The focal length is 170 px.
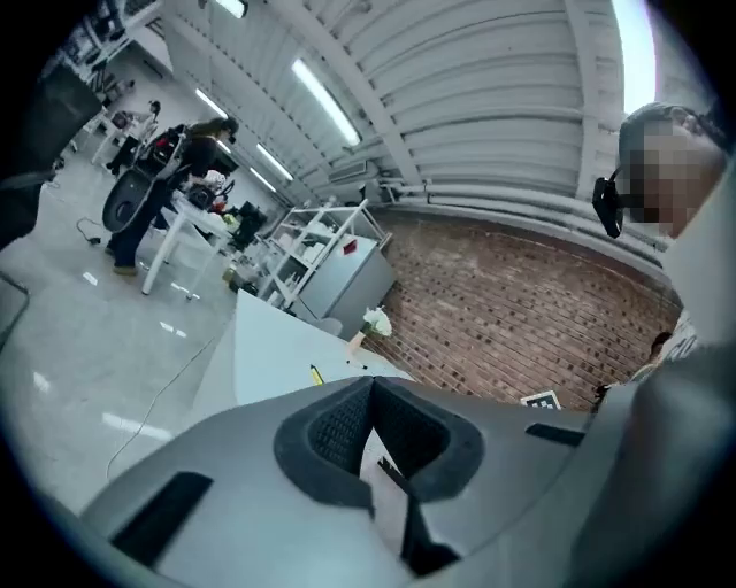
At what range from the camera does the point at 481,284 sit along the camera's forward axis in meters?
1.43

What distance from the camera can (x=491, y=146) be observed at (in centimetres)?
120.2

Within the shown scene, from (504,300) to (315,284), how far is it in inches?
67.72

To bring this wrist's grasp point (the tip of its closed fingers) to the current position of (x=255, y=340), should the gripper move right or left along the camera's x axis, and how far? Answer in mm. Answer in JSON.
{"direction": "left", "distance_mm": 333}

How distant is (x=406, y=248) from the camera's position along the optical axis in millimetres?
2119

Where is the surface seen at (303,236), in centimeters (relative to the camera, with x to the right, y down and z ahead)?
(-102.3, -83.0, 244.5)

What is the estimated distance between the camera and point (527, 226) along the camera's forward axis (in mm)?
1332

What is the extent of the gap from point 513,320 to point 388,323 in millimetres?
1082

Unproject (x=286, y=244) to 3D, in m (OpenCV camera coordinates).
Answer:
(-1.458, -0.818, 2.781)

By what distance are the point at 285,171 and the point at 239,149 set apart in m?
2.08

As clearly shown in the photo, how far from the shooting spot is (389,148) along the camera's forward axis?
173.7 centimetres

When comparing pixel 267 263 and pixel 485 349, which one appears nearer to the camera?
pixel 485 349

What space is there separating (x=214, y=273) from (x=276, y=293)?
130.3 centimetres

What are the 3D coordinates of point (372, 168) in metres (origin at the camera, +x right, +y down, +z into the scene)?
(0.009, -1.857, 2.303)

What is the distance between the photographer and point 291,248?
2.43 m

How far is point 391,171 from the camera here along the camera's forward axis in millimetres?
2387

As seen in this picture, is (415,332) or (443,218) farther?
(443,218)

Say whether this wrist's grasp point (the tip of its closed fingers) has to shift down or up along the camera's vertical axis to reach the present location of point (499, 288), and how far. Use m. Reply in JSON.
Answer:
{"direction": "up", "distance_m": 0.074}

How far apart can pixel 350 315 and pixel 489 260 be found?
56.85 inches

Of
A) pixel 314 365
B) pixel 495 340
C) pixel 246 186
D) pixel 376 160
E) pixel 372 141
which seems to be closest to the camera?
pixel 314 365

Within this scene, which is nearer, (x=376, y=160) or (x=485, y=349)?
(x=485, y=349)

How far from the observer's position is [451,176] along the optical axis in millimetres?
1841

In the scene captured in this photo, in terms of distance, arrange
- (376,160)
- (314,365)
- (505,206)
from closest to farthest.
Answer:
(314,365) < (505,206) < (376,160)

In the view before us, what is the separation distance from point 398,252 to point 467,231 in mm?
857

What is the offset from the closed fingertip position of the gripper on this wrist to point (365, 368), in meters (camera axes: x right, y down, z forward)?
(-0.040, 0.338, 0.729)

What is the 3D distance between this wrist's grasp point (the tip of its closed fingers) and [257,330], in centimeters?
52.6

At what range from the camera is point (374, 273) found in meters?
1.63
